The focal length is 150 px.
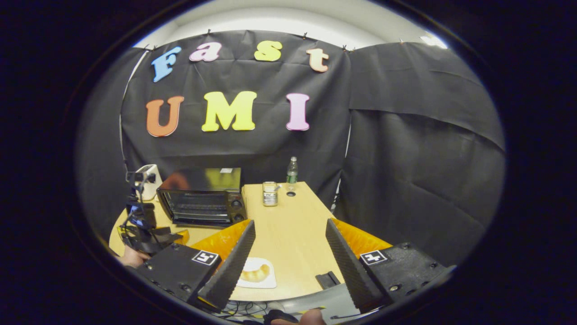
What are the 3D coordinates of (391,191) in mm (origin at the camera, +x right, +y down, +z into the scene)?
(642, 190, 742)

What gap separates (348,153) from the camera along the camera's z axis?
1.143 meters

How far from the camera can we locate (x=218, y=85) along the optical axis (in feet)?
2.377

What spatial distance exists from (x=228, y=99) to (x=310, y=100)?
0.580 meters

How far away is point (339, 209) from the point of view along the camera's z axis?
3.986ft

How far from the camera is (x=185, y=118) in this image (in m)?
0.708

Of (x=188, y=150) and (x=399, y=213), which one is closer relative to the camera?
(x=399, y=213)

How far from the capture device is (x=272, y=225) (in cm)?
53.8

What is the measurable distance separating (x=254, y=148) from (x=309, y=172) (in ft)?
1.527

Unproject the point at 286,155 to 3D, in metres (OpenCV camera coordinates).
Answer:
(-0.029, -0.075, 1.025)

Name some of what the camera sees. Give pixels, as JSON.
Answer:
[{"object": "white plate", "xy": [268, 283]}]

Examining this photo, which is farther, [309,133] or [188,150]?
[309,133]

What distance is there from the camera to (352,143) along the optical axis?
109.5 centimetres

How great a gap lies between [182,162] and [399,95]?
4.955ft

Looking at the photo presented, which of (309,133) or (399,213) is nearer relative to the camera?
(399,213)

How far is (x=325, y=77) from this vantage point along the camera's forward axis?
3.039 feet

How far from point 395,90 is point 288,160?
3.189ft

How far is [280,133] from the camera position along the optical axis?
3.174 feet
